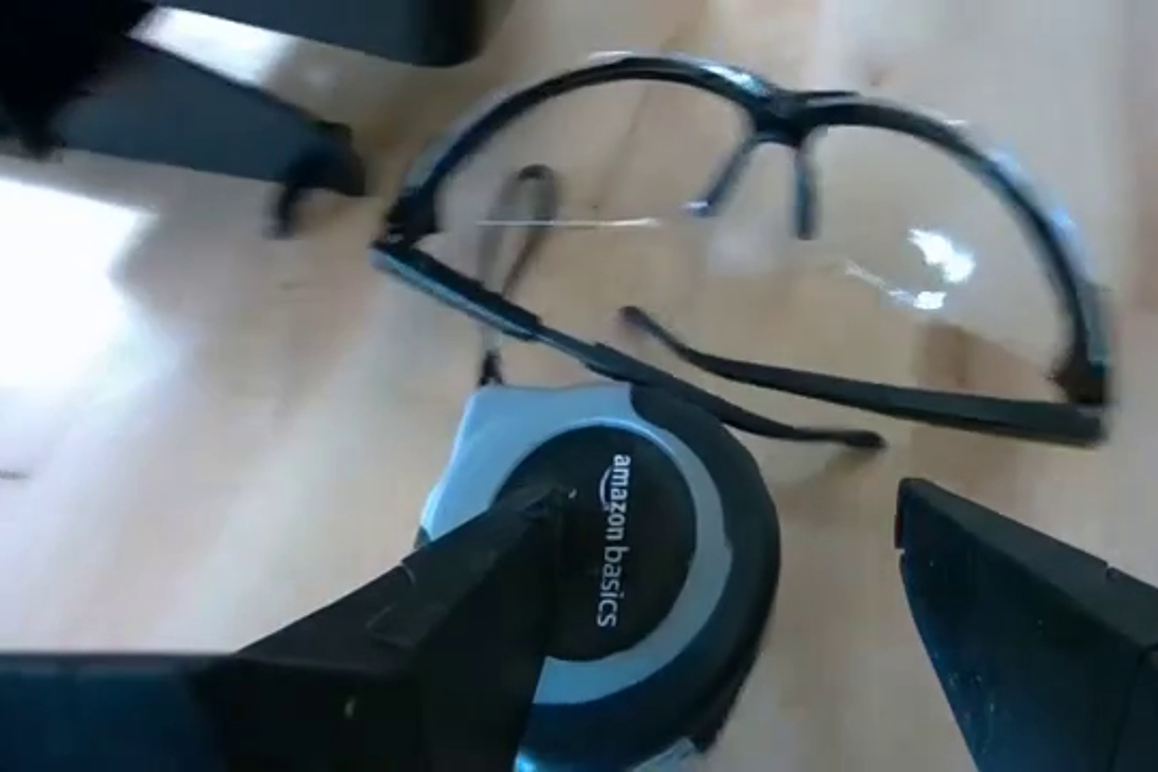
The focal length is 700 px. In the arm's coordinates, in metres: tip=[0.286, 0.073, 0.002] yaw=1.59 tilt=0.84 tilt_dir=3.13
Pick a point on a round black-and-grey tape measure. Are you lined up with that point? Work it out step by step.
Round black-and-grey tape measure: at (612, 580)
Going straight down, the gripper lands at: (742, 513)
Error right in the picture ≈ -0.019 m
Error up in the picture ≈ -0.014 m
Picture right, in the arm's axes = (cos(yaw), sin(yaw)) = (cos(1.59), sin(1.59)) = (-0.019, 1.000)
Picture up, in the arm's axes = (-sin(yaw), cos(yaw)) = (-1.000, -0.019)
Move = error right × picture right + error up × picture up = -0.019 × (-0.019, 1.000) + (-0.014) × (-1.000, -0.019) = (0.014, -0.019) m
Goal = tip + move = (0.286, 0.073) + (0.014, -0.019) = (0.300, 0.054) m
Distance to move = √(0.014² + (-0.019)²) = 0.024 m
Lined up (within 0.02 m)? 0.024 ≥ 0.02, so no
